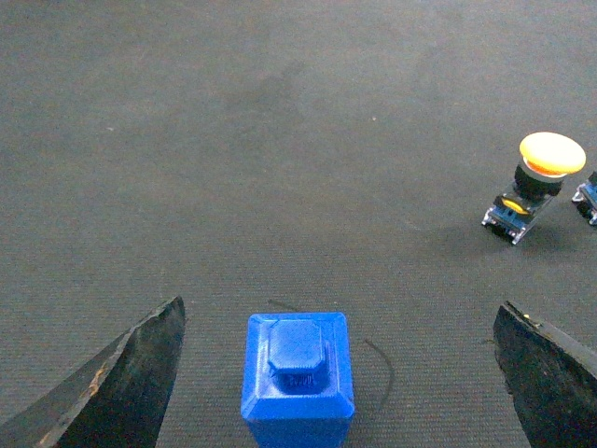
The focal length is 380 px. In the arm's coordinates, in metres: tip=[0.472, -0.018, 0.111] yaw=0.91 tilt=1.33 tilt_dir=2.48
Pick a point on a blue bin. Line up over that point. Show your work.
Blue bin: at (297, 403)
Spot straight below the gripper: (333, 406)
Offset right in the picture: about -0.014 m
Offset up in the picture: about 0.002 m
Picture right, in the arm's axes = (cos(yaw), sin(yaw)) = (cos(0.91), sin(0.91)) = (0.614, 0.790)
Picture up, in the arm's axes = (-sin(yaw), cos(yaw)) = (-0.790, 0.614)
Move = offset right * picture right + offset up * picture up = -0.014 * (0.614, 0.790) + 0.002 * (-0.790, 0.614) = (-0.010, -0.010) m
Goal = tip + move = (0.472, -0.018) + (-0.010, -0.010) = (0.462, -0.028) m
Distance to move = sqrt((-0.010)^2 + (-0.010)^2) = 0.014 m
Lined up to begin with (within 0.02 m)? 0.014 < 0.02, so yes
